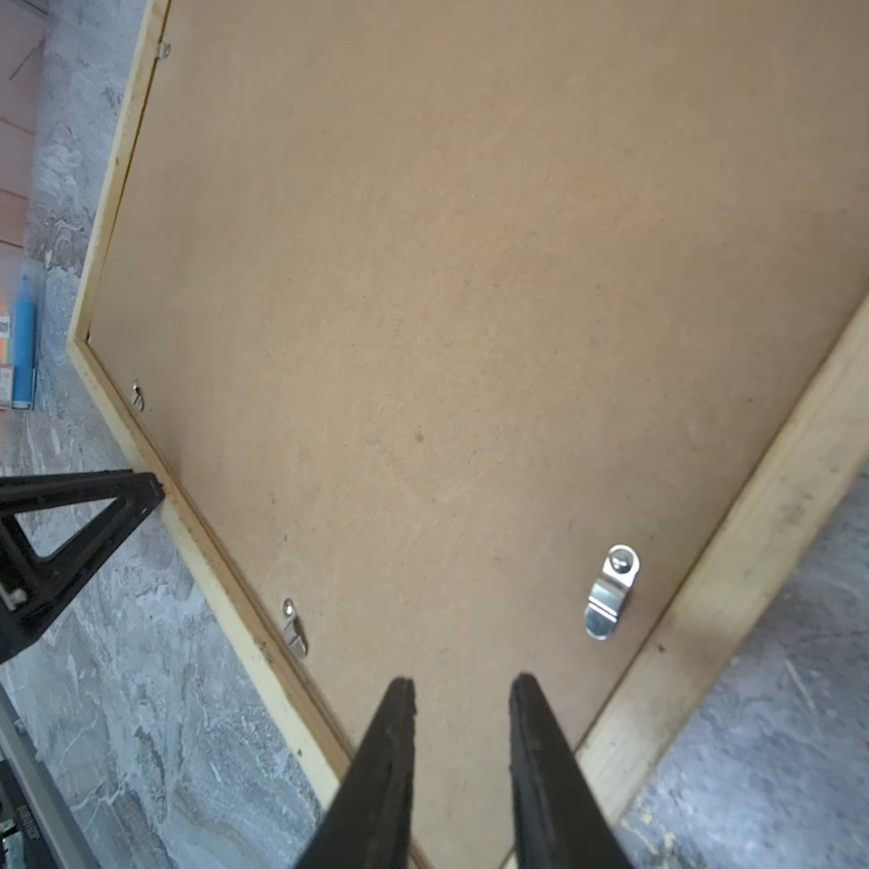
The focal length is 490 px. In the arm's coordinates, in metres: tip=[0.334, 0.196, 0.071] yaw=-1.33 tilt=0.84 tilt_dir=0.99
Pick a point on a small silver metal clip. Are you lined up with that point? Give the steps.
Small silver metal clip: at (612, 586)
Going straight down, the gripper lands at: (561, 639)
Error right in the picture: about 0.014 m
Error up in the picture: about 0.015 m
Picture right, in the arm's axes = (cos(yaw), sin(yaw)) = (cos(-1.33), sin(-1.33)) = (0.238, -0.971)
Picture up, in the arm's axes = (-sin(yaw), cos(yaw)) = (0.971, 0.238)
Move = error right * picture right + error up * picture up = 0.014 * (0.238, -0.971) + 0.015 * (0.971, 0.238) = (0.018, -0.010) m
Goal = tip + move = (0.334, 0.196) + (0.018, -0.010) = (0.352, 0.186) m
Distance to move = sqrt(0.018^2 + (-0.010)^2) = 0.021 m
Lined up (within 0.02 m)? 0.021 >= 0.02, so no
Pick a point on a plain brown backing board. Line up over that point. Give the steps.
Plain brown backing board: at (679, 167)
Going straight down, the gripper lands at: (561, 639)
Error right in the picture: about 0.036 m
Error up in the picture: about 0.113 m
Picture right, in the arm's axes = (cos(yaw), sin(yaw)) = (cos(-1.33), sin(-1.33)) = (0.238, -0.971)
Picture up, in the arm's axes = (-sin(yaw), cos(yaw)) = (0.971, 0.238)
Move = error right * picture right + error up * picture up = 0.036 * (0.238, -0.971) + 0.113 * (0.971, 0.238) = (0.118, -0.008) m
Goal = tip + move = (0.334, 0.196) + (0.118, -0.008) = (0.452, 0.188) m
Distance to move = sqrt(0.118^2 + (-0.008)^2) = 0.118 m
Lined up to begin with (within 0.02 m)? 0.118 >= 0.02, so no
